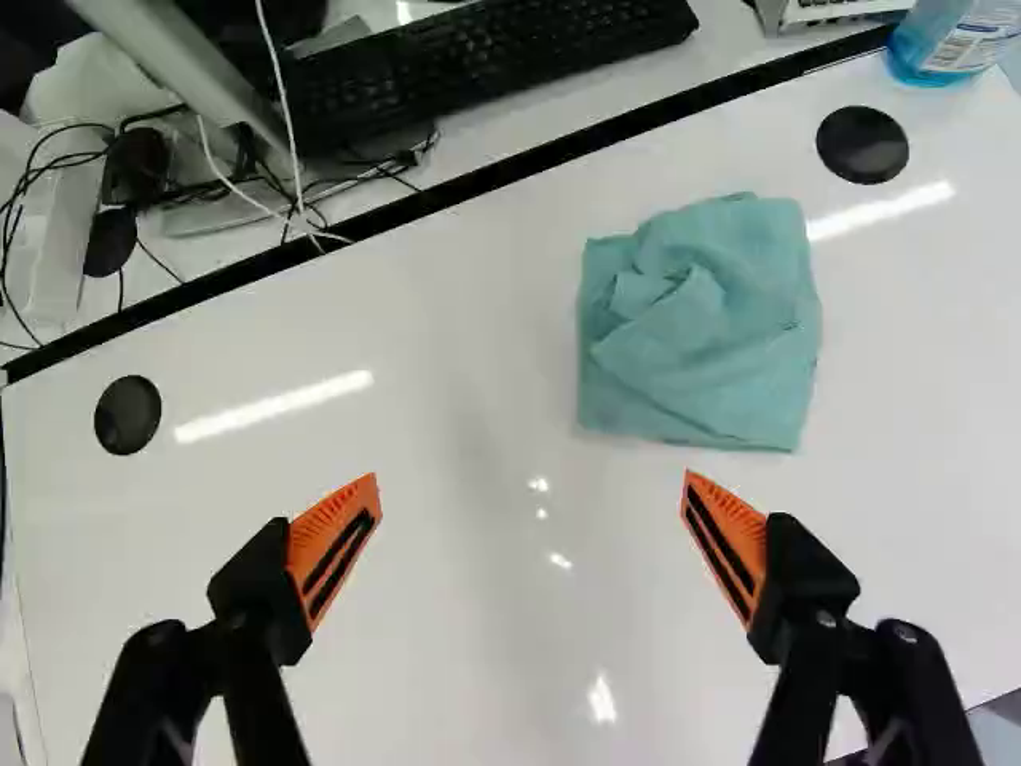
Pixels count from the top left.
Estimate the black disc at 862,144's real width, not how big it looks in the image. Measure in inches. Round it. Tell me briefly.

To grasp the black disc at 862,144, the gripper must open about 4 in.

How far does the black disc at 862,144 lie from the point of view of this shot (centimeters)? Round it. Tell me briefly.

The camera is separated from the black disc at 862,144 by 37 cm.

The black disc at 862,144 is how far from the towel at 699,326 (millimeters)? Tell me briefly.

The towel at 699,326 and the black disc at 862,144 sit about 273 mm from each other.

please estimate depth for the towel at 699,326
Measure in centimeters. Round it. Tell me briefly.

From the lens, the towel at 699,326 is about 32 cm away.

